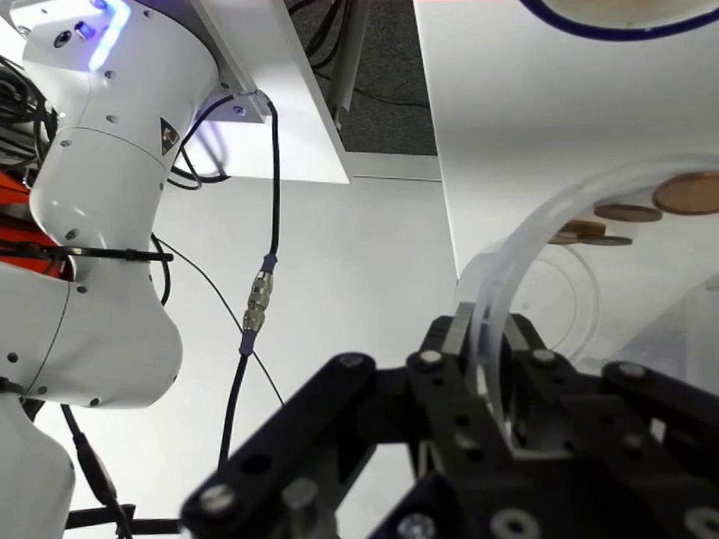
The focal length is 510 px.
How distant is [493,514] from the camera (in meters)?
0.07

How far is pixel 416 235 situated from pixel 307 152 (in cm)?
135.5

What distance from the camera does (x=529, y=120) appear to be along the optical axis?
36.9 cm

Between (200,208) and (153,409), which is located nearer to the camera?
(153,409)

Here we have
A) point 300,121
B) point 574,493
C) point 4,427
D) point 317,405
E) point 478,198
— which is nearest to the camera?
point 574,493

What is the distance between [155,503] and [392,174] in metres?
1.55

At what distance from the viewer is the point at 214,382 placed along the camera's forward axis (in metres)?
1.96

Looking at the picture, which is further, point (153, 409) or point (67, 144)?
point (153, 409)

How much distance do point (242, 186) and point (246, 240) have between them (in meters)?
0.27

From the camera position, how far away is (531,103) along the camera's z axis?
0.35m

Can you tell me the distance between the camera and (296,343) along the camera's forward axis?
6.494 ft

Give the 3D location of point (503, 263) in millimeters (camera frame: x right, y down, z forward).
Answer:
(45, -2, 158)

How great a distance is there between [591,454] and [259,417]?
1915 millimetres

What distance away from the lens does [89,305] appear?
479 mm

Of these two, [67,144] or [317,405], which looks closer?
[317,405]

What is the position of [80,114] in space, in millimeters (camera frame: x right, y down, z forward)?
(-269, -150, 504)

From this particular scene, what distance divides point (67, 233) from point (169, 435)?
1623 mm

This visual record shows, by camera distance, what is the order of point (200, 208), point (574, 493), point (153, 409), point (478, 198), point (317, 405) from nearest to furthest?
1. point (574, 493)
2. point (317, 405)
3. point (478, 198)
4. point (153, 409)
5. point (200, 208)

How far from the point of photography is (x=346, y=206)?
217.5 centimetres

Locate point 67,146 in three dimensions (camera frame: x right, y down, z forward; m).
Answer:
(-0.278, -0.117, 0.497)

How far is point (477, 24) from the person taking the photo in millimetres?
297

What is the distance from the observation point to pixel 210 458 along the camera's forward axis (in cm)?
187.1

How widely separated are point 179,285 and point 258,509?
2.16 m
